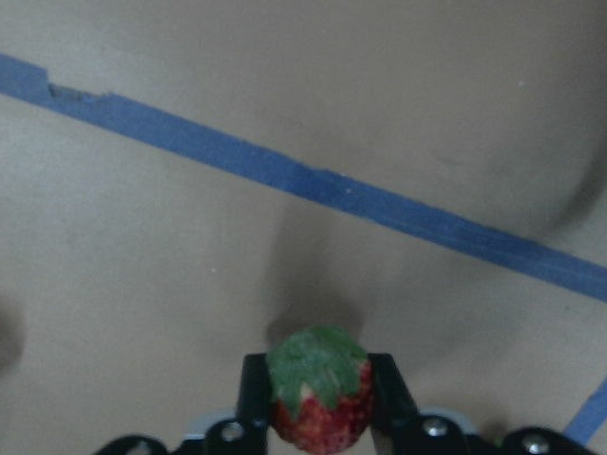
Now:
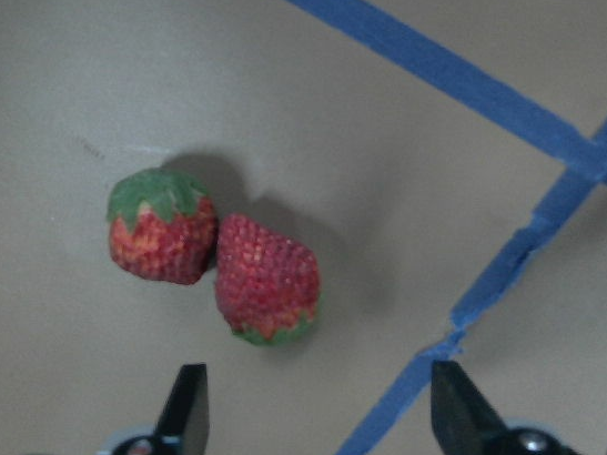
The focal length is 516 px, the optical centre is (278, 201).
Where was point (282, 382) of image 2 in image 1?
out of view
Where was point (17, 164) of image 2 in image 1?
out of view
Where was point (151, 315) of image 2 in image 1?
out of view
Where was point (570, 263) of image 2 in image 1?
out of view
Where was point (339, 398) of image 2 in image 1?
out of view
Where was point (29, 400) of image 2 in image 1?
out of view
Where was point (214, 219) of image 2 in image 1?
moved
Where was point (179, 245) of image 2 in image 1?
moved
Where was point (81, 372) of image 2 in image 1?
out of view
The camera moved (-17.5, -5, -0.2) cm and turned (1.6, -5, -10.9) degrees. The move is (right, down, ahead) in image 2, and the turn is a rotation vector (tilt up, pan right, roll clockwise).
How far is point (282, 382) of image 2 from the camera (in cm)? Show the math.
In image 1: out of view, so can't triangulate
Depth by eye ≈ 17.7 cm
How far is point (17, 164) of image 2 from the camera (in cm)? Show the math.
In image 1: out of view, so can't triangulate
Depth by eye ≈ 16.7 cm
